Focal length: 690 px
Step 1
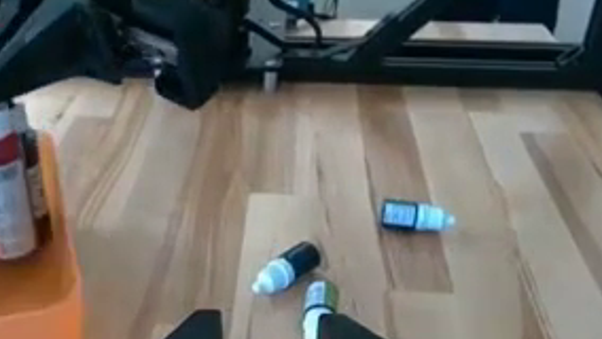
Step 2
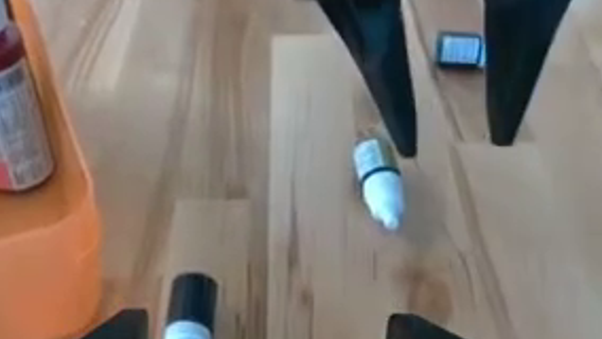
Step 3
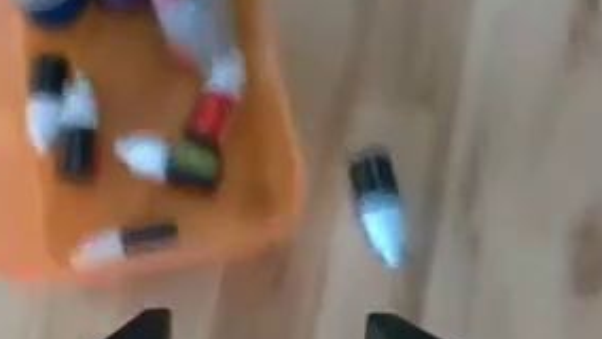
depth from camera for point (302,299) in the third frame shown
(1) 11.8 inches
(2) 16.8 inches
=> 1
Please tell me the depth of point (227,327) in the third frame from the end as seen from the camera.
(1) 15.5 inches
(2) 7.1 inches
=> 1
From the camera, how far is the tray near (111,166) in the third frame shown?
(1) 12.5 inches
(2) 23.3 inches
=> 1
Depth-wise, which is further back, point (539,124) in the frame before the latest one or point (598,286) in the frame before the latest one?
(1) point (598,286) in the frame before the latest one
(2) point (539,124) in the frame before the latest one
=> 2
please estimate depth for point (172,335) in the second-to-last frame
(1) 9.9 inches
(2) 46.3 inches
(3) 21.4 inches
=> 1
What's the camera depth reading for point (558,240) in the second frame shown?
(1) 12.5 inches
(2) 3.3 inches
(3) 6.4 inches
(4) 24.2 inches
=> 1
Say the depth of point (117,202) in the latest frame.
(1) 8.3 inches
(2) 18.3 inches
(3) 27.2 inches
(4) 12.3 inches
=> 4
